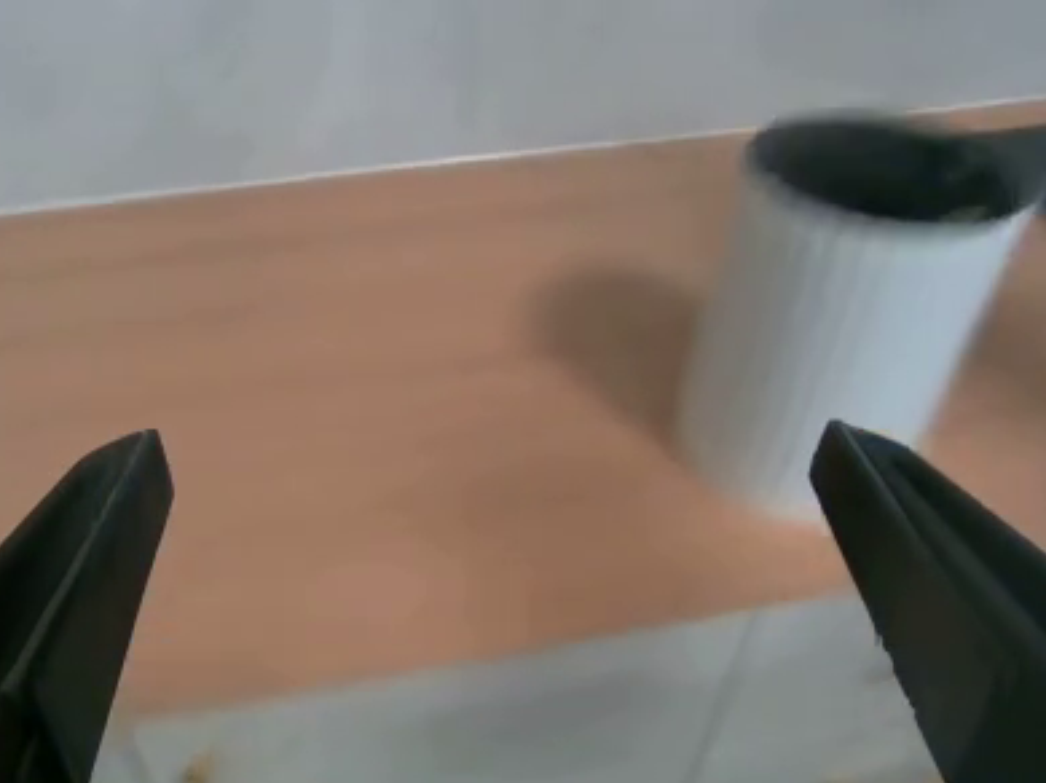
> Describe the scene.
A whitish cylindrical container with a dark opening stands on a brown, wood-like surface, with something dark at its rim. Pale grey areas lie above and below the brown surface. Two dark gripper fingers reach in from the left and right edges.
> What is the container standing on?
It is standing on a brown, wood-like surface.
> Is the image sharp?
No, the image is blurry, especially around the container.
> will need to grip the holder at (824, 339), how wide is it
Report lengths in cm. Round it. Number only.
14
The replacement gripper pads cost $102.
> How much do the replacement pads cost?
The replacement gripper pads cost $102.
